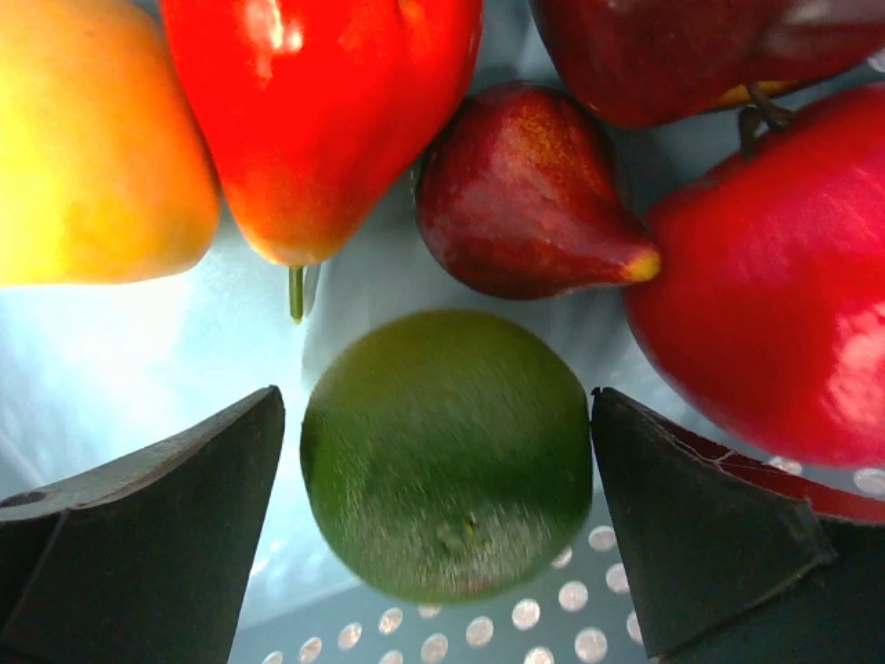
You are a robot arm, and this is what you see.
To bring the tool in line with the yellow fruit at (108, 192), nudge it left.
